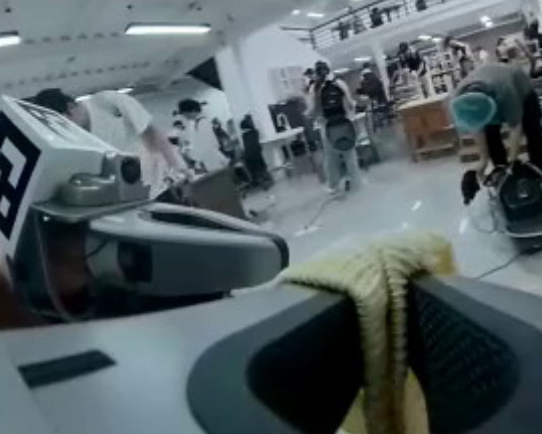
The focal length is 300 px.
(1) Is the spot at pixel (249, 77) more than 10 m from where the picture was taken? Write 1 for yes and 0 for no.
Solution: 0
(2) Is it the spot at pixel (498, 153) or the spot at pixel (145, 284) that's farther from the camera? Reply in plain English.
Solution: From the camera's viewpoint, the farther of the spot at pixel (498, 153) and the spot at pixel (145, 284) is the spot at pixel (498, 153).
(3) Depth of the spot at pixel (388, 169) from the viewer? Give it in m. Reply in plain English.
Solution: From the viewpoint of this photo, the spot at pixel (388, 169) is 3.62 m away.
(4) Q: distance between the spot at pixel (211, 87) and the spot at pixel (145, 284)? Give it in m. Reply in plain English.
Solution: From the spot at pixel (211, 87) to the spot at pixel (145, 284) it is 5.82 m.
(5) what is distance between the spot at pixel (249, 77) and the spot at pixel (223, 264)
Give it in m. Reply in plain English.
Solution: The actual distance between the spot at pixel (249, 77) and the spot at pixel (223, 264) is close to 5.14 m.
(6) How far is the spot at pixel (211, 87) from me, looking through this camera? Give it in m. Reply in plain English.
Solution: The picture puts the spot at pixel (211, 87) at a depth of 5.42 m.
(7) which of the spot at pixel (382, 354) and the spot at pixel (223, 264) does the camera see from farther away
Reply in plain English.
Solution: Between the spot at pixel (382, 354) and the spot at pixel (223, 264), the object deeper in the scene is the spot at pixel (223, 264).
